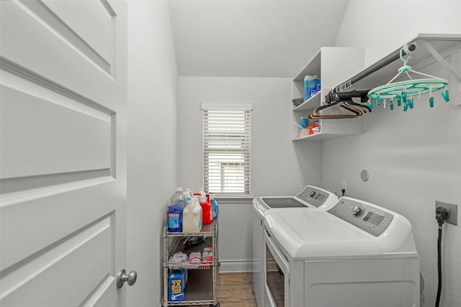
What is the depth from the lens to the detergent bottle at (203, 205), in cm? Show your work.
Edges: (200, 190), (210, 223)
Real size parallel to the image plane ≈ 32.4 cm
Size in the image = sqrt((210 - 200)^2 + (223 - 190)^2) = 34 px
Focal length ≈ 230 px
Depth = focal length * real size / size in the image = 230 * 32.4 / 34 = 219.2 cm
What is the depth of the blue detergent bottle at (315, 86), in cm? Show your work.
Edges: (314, 75), (314, 95)
Real size parallel to the image plane ≈ 18.4 cm
Size in the image = 95 - 75 = 20 px
Depth = focal length * real size / size in the image = 230 * 18.4 / 20 = 211.6 cm
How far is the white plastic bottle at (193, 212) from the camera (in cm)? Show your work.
Edges: (193, 196), (193, 233)
Real size parallel to the image plane ≈ 30.1 cm
Size in the image = 233 - 196 = 37 px
Depth = focal length * real size / size in the image = 230 * 30.1 / 37 = 187.1 cm
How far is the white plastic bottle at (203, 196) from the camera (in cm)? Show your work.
Edges: (202, 188), (203, 202)
Real size parallel to the image plane ≈ 13.7 cm
Size in the image = sqrt((203 - 202)^2 + (202 - 188)^2) = 14 px
Depth = focal length * real size / size in the image = 230 * 13.7 / 14 = 225.1 cm
